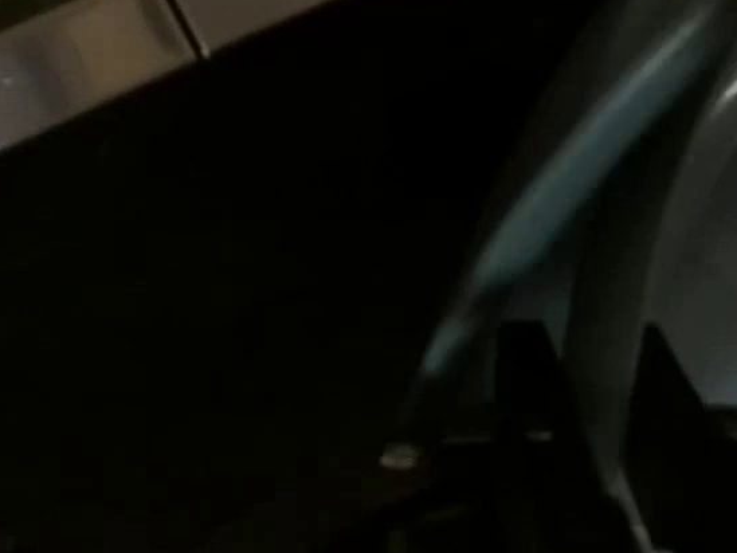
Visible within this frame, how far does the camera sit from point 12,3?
7.25 inches

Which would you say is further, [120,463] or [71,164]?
[120,463]

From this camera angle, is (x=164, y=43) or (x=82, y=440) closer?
(x=164, y=43)

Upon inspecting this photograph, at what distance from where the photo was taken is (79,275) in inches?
7.70

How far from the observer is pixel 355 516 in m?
0.11

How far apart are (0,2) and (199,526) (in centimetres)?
16.3

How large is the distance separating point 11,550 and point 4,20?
40.5cm

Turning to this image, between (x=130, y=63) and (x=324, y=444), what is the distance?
0.14 metres

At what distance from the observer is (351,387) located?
273 millimetres

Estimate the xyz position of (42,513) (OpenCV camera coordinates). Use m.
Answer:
(-0.081, 0.059, 0.247)

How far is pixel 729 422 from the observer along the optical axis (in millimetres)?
129

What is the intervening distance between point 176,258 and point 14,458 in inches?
2.50

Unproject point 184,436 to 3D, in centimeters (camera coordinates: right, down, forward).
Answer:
(-4.7, 4.1, 25.2)

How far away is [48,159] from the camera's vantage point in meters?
0.17

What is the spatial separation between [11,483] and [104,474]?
2.3cm

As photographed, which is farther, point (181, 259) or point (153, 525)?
point (153, 525)

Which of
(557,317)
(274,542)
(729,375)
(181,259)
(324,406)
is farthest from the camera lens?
(324,406)

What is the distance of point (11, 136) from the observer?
0.557ft

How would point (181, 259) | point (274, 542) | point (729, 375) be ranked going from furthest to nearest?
point (729, 375)
point (181, 259)
point (274, 542)

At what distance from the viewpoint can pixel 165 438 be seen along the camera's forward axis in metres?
0.25

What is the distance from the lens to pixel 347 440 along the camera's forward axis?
29.3 centimetres

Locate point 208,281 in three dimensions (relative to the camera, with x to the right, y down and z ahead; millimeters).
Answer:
(-34, 1, 215)
